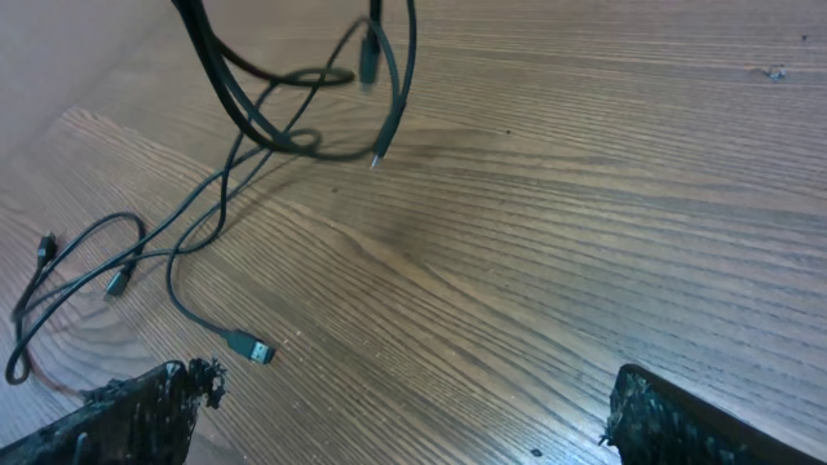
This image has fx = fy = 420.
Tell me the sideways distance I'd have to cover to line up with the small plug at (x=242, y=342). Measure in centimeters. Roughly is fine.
12 centimeters to the left, more or less.
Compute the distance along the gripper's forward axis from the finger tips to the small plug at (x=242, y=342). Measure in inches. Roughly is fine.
I'd say 7 inches.
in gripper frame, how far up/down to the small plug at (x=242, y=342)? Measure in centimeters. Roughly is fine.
It's 13 centimeters down in the gripper's frame.
